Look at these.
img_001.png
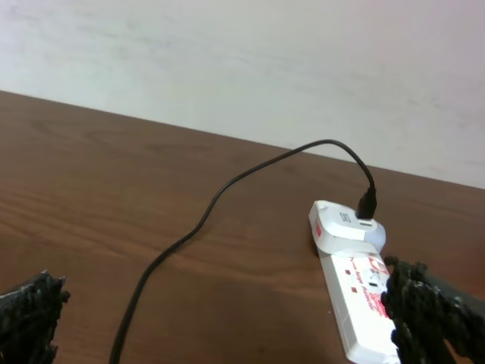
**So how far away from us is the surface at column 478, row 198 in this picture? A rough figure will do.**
608 millimeters

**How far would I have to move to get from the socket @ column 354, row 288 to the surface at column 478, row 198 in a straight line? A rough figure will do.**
434 millimeters

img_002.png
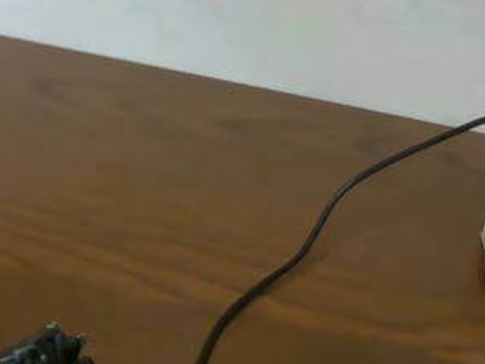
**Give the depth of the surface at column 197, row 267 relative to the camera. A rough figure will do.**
359 millimeters

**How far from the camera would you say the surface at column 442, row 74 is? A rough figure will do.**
561 millimeters

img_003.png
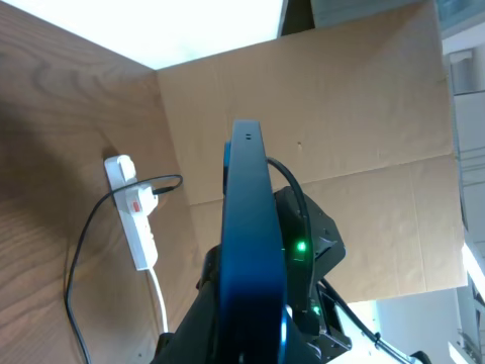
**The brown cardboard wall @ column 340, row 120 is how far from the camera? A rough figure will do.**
910 millimeters

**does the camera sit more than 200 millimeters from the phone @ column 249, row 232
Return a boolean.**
false

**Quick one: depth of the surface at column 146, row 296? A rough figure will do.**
598 millimeters

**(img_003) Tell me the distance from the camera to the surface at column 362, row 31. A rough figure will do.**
864 millimeters

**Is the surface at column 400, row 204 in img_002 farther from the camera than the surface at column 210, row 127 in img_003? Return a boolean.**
false

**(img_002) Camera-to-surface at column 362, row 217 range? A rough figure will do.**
421 millimeters

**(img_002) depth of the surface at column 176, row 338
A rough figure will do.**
310 millimeters

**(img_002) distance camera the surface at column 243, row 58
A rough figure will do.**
612 millimeters

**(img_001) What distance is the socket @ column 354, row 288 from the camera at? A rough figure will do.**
312 millimeters

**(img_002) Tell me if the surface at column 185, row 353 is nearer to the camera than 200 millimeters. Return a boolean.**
false

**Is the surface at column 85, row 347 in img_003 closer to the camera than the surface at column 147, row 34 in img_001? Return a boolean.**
true

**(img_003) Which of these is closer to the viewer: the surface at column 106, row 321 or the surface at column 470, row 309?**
the surface at column 106, row 321

